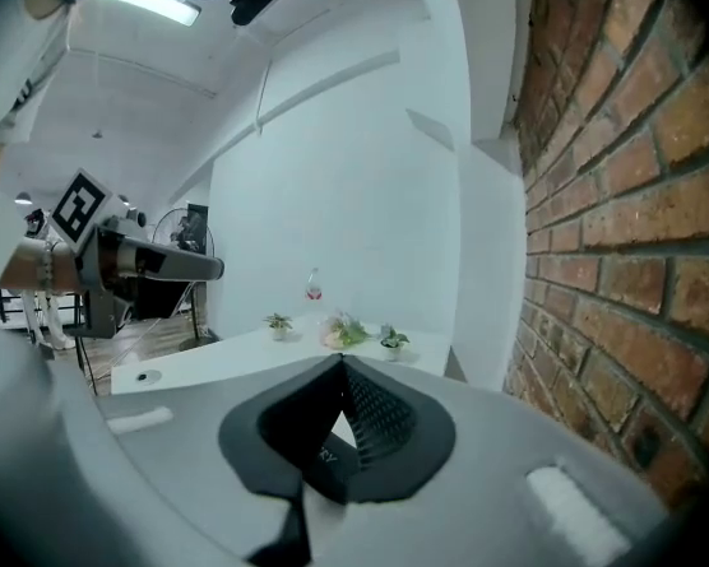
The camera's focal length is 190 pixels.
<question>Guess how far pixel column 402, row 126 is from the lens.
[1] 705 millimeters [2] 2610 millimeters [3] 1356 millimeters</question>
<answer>1</answer>
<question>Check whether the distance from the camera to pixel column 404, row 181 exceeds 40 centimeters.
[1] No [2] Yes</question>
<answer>2</answer>
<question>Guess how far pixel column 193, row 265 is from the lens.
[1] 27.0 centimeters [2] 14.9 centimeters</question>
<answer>2</answer>
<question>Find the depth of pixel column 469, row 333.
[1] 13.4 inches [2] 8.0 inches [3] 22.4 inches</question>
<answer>3</answer>
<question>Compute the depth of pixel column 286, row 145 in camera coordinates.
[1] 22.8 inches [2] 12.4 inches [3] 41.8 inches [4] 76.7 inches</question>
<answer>3</answer>
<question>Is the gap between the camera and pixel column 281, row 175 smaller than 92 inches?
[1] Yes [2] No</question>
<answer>1</answer>
